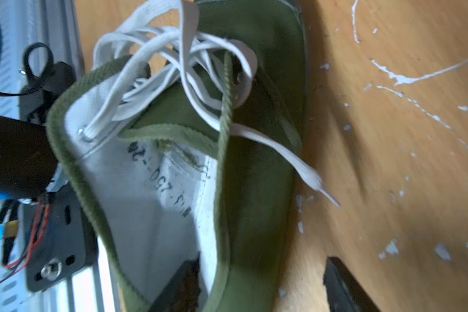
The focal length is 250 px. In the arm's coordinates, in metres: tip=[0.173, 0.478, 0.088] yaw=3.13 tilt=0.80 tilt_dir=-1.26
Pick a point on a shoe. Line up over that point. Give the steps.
Shoe: pixel (148, 185)
Going straight down, the gripper lands at: (278, 256)
Offset right in the image ≈ -0.075 m
Offset up in the image ≈ 0.033 m
Image right, in the arm's axes = (cos(yaw), sin(yaw)) = (cos(3.13), sin(3.13)) = (-1.000, 0.012)
Image up, in the arm's axes = (-sin(yaw), cos(yaw)) = (-0.012, -1.000)
Move = offset right × image right + offset up × image up = -0.075 × (-1.000, 0.012) + 0.033 × (-0.012, -1.000) = (0.075, -0.034) m
Target = tip + move = (0.173, 0.478) + (0.075, -0.034) = (0.248, 0.444) m
Length of the move = √(0.075² + (-0.034)²) = 0.082 m
Already lined up (within 0.02 m)? 0.082 ≥ 0.02, so no
